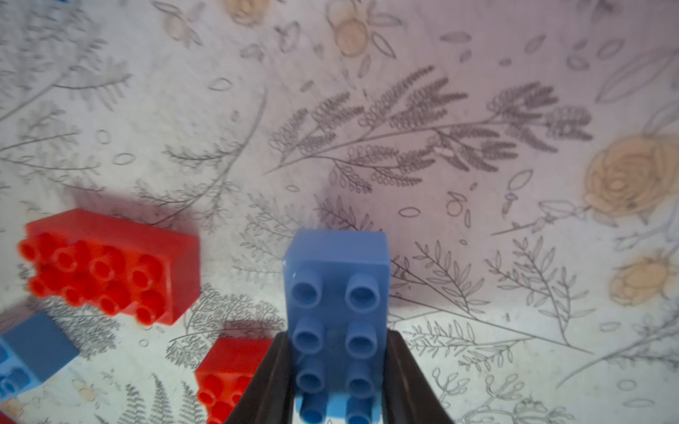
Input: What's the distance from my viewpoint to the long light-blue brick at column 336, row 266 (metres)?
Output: 0.075 m
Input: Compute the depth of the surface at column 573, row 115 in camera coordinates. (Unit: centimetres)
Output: 8.1 cm
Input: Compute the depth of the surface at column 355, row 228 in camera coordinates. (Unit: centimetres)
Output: 10.2 cm
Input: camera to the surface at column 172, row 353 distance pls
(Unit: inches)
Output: 5.4 in
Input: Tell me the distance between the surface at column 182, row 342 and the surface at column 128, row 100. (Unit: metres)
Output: 0.112 m
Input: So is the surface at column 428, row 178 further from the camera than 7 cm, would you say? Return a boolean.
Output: true
